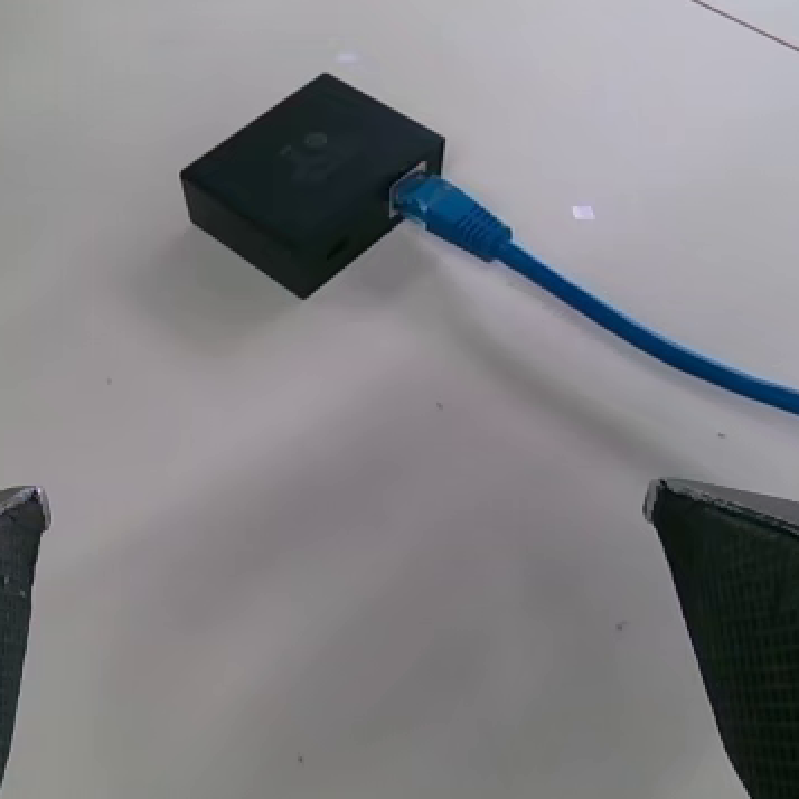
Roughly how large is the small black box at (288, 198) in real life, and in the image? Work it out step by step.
Physical span ~ 5.4 cm
Endpoints: (228, 247), (395, 113)
Apparent span = sqrt((395 - 228)**2 + (247 - 113)**2) = 214 px
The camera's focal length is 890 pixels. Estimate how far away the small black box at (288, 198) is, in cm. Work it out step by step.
Distance from the camera = focal length * physical span / apparent span = 890 * 5.4 / 214 = 22.5 cm
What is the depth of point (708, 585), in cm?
8.9
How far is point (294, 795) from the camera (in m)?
0.142
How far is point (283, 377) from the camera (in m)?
0.197
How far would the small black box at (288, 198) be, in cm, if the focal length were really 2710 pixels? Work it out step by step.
Distance from the camera = focal length * physical span / apparent span = 2710 * 5.4 / 214 = 68.4 cm
